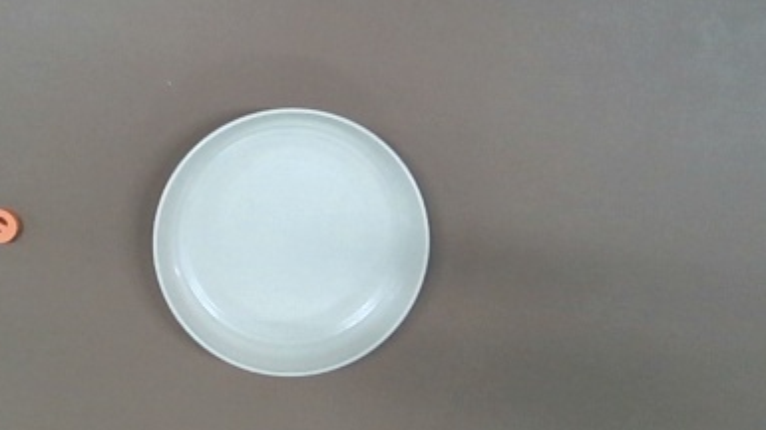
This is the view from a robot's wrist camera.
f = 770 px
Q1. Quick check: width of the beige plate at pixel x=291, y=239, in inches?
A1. roughly 7.9 inches

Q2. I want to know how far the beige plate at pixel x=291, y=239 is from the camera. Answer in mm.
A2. roughly 572 millimetres

